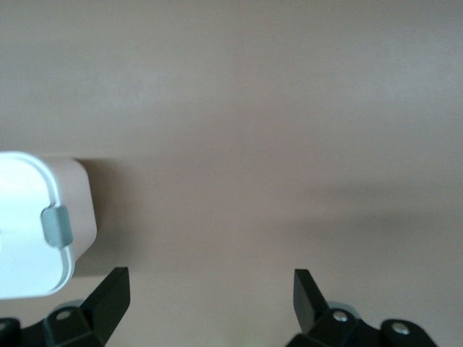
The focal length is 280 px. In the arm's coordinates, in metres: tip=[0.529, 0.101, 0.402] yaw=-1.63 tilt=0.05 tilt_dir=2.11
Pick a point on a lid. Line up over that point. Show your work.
Lid: pixel (36, 236)
Going straight down, the gripper lands at: (234, 175)
Gap right in the picture ~ -0.303 m
Gap up in the picture ~ -0.070 m
Picture right, in the arm's axes = (cos(yaw), sin(yaw)) = (cos(-1.63), sin(-1.63)) = (-0.059, -0.998)
Picture up, in the arm's axes = (-sin(yaw), cos(yaw)) = (0.998, -0.059)
Move = gap right * picture right + gap up * picture up = -0.303 * (-0.059, -0.998) + (-0.070) * (0.998, -0.059) = (-0.052, 0.307) m
New position = tip + move = (0.529, 0.101) + (-0.052, 0.307) = (0.477, 0.408) m
Distance to move = sqrt((-0.052)**2 + 0.307**2) = 0.311 m
Already lined up (within 0.02 m)? 0.311 >= 0.02, so no
